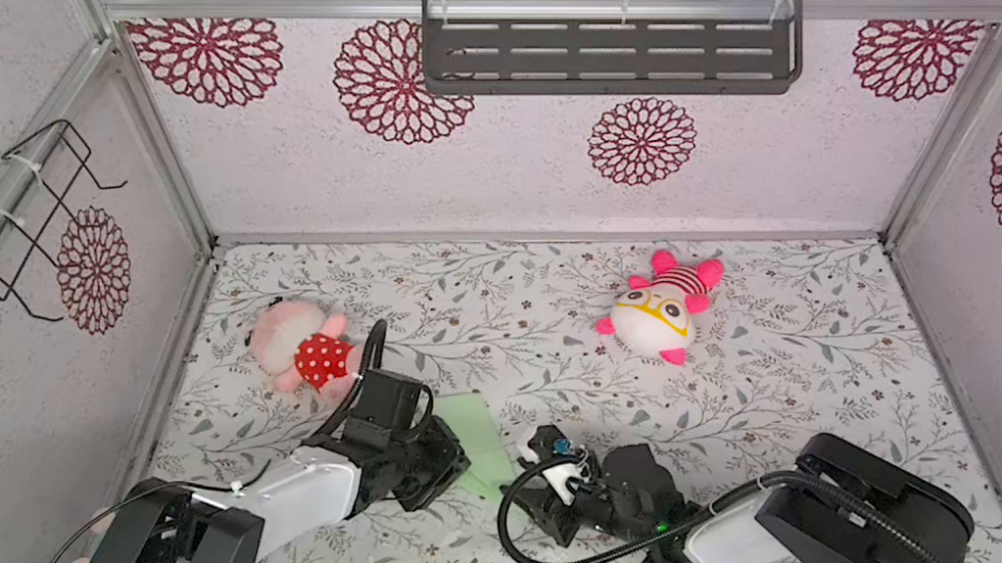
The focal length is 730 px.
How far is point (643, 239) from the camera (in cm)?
126.1
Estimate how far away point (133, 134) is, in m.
1.073
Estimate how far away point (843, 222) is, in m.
1.267
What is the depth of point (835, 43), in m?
1.019
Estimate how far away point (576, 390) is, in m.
1.047
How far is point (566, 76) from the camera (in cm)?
95.2
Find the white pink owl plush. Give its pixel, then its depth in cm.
(655, 315), 104.0 cm
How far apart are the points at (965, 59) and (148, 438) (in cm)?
127.5
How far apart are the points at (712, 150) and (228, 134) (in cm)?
75.9
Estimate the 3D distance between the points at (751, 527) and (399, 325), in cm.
65.9
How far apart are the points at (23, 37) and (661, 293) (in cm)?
85.8
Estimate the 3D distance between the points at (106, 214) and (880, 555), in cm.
99.8
